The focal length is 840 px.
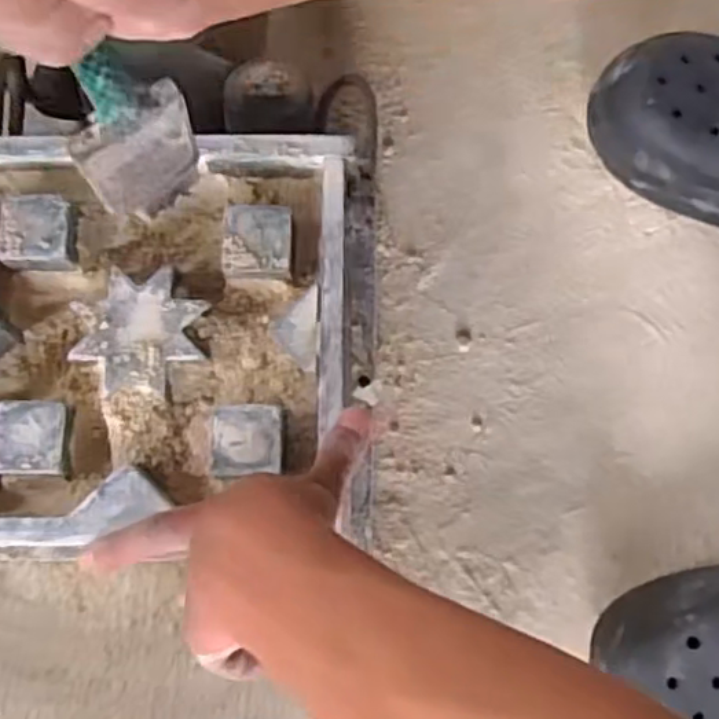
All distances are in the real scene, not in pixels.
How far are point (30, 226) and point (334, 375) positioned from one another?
18.9 cm

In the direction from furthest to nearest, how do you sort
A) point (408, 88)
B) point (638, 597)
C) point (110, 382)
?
1. point (408, 88)
2. point (638, 597)
3. point (110, 382)

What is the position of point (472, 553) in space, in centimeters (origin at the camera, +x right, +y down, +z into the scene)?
(7.5, 12.8, 55.7)

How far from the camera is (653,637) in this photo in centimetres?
47.7

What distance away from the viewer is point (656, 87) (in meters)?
0.53

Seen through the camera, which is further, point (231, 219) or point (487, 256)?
point (487, 256)

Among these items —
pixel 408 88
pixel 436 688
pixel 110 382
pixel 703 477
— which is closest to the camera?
pixel 436 688

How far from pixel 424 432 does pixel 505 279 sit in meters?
0.12

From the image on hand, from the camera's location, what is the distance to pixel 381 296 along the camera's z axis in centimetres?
59.4

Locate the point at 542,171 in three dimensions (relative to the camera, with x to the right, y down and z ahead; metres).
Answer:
(0.135, -0.138, 0.609)

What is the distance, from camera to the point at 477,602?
1.800ft

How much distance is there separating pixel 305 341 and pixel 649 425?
0.26m

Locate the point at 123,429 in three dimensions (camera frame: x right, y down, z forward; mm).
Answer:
(-128, 38, 458)

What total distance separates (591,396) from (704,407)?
0.08m

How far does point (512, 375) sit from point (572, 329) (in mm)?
54

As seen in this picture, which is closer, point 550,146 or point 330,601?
point 330,601

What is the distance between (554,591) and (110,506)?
287mm

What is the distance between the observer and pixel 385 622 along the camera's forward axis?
241mm

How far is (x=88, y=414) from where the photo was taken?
475 millimetres

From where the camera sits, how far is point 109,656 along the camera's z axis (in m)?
0.55

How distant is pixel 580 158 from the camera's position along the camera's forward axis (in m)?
0.60

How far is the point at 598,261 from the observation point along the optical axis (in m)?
0.59

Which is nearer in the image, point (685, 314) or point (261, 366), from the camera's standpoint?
point (261, 366)
